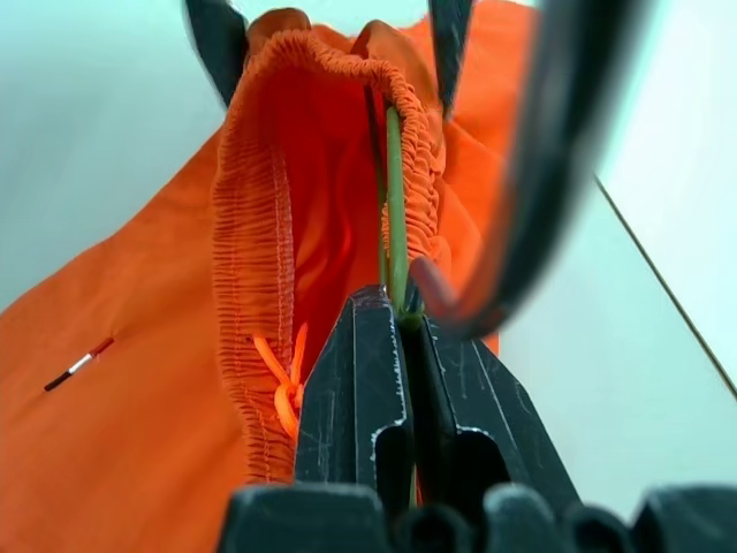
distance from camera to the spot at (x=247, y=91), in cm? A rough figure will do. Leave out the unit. 12
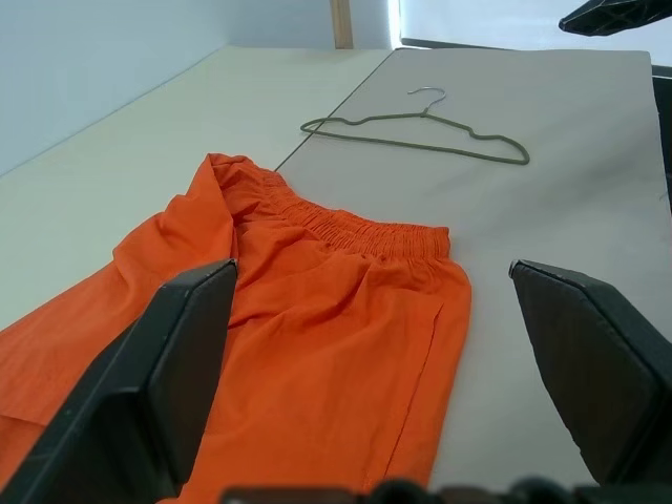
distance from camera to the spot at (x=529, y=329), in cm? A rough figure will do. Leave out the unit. 10
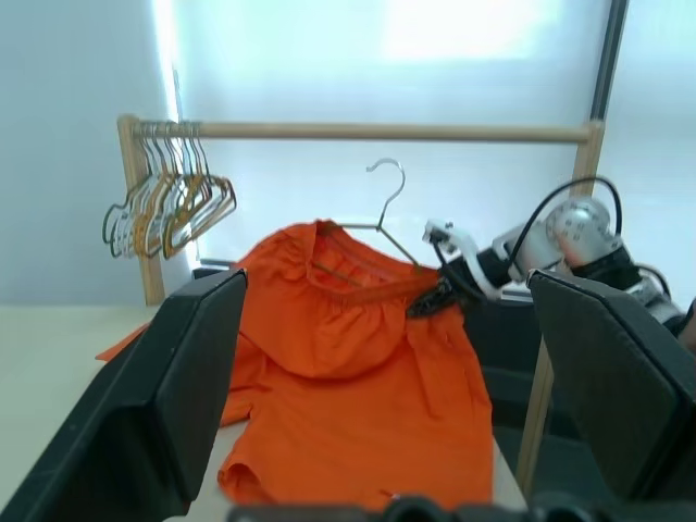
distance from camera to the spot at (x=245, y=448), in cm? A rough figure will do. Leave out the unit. 41
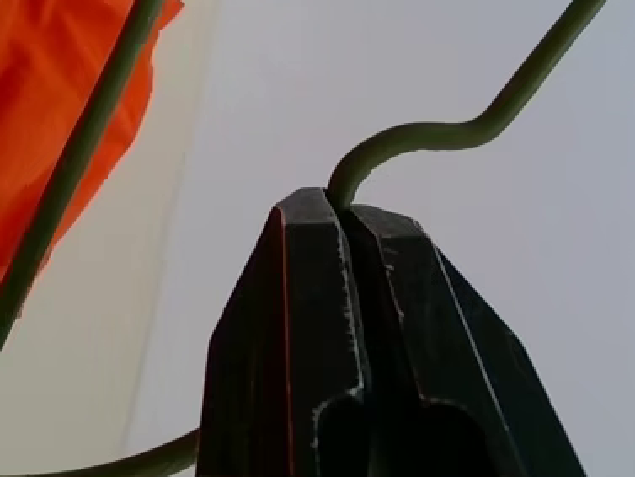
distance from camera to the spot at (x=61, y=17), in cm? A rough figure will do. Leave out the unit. 28
